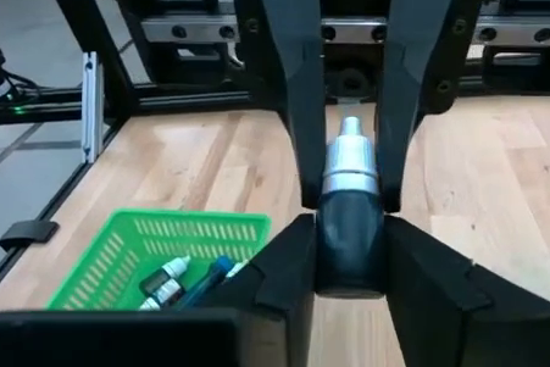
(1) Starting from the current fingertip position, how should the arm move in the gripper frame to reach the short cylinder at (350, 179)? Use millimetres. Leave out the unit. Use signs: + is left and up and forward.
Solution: 0, 16, -4
